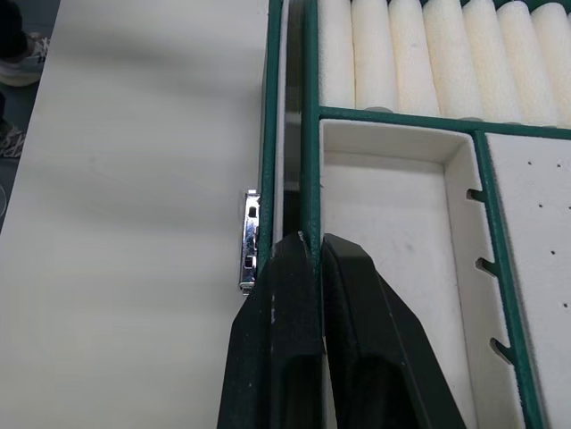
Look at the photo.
### The metal clasp at (x=249, y=242): more than 200mm from the lens or not? True or false?
False.

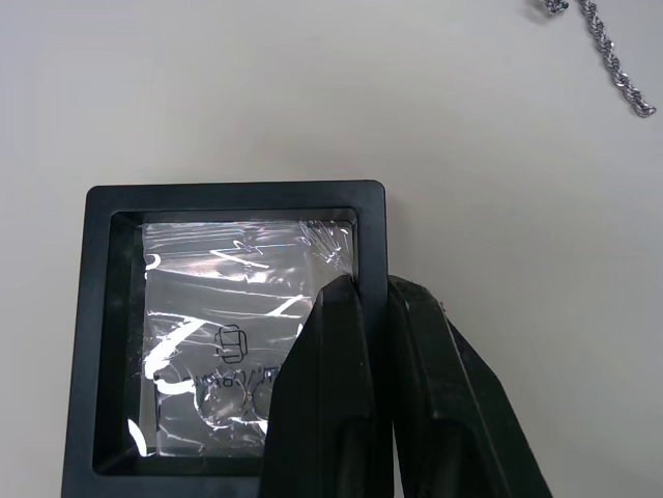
### The spot at (x=139, y=222): more than 55mm from the lens or not? True or false?
True.

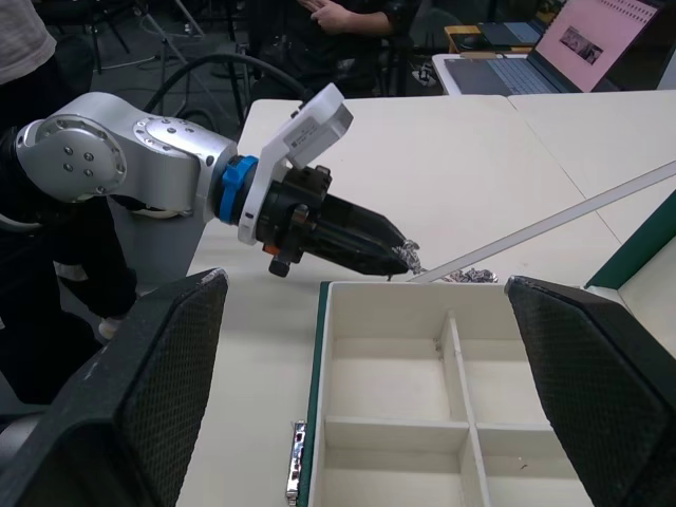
### The person at (x=349, y=16): more than 600mm from the lens or not? True or false?
True.

